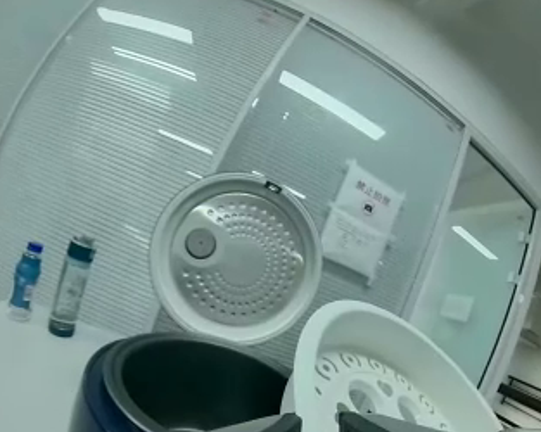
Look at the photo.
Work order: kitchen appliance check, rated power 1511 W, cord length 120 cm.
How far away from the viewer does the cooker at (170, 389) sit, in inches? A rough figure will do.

11

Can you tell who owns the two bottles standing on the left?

No, I can't tell from the photo who owns them.

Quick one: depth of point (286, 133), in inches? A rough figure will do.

46

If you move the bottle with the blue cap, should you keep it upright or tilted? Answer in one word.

Upright

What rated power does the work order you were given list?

The work order lists a rated power of 1511 W.

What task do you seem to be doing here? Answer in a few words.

Moving a steamer basket at a cooker

